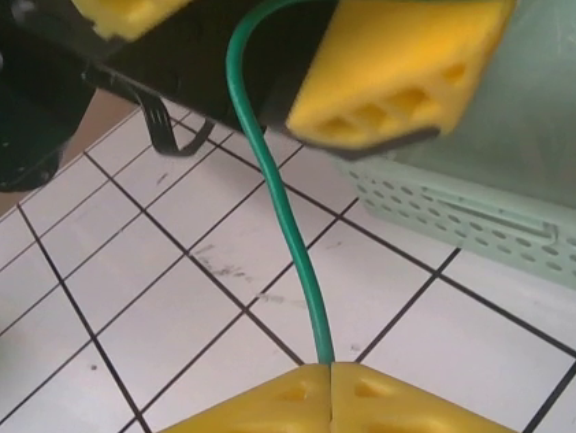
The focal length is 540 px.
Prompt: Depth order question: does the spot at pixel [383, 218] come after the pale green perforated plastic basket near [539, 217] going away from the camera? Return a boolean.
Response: true

